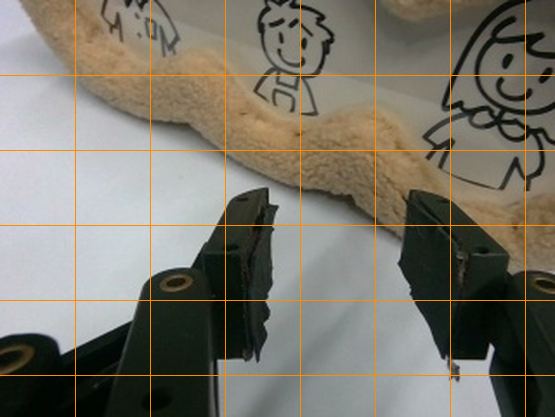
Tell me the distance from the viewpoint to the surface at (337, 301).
15.2 centimeters
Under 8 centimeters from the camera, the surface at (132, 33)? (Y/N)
N
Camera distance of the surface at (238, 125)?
17.6 centimeters
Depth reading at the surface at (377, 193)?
15.6 centimeters
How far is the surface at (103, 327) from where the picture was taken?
14.8 centimeters
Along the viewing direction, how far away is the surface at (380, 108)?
15.5 centimeters
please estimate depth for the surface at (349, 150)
15.2 centimeters
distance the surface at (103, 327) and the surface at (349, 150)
11.8 centimeters
